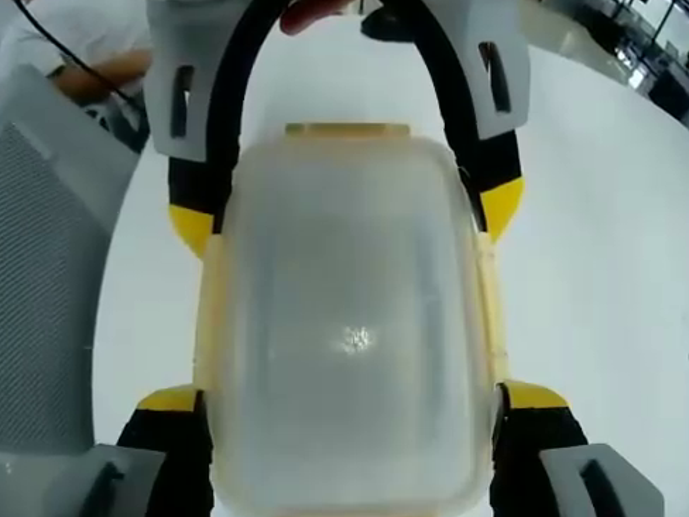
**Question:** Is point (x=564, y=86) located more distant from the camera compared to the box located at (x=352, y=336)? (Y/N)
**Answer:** Y

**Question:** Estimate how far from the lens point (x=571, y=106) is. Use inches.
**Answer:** 10.5 inches

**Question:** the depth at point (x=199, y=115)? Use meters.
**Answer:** 0.083 meters

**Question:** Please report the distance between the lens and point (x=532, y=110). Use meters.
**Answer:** 0.253 meters

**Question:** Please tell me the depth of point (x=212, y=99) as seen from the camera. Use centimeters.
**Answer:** 8.0 centimeters

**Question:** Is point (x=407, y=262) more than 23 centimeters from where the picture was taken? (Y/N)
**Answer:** N

